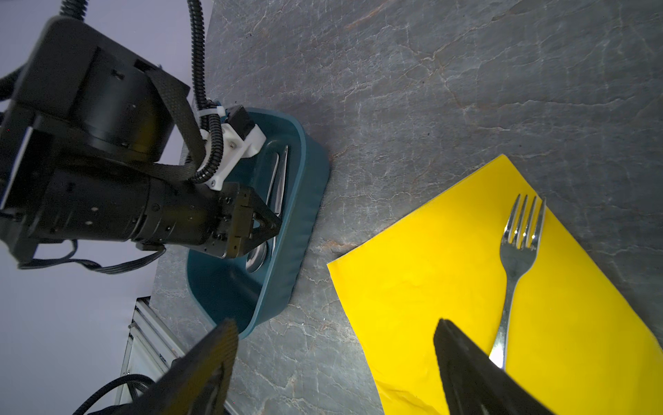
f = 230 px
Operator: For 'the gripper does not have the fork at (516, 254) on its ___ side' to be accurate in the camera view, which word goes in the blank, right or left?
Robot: left
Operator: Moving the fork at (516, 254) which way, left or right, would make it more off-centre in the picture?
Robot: right
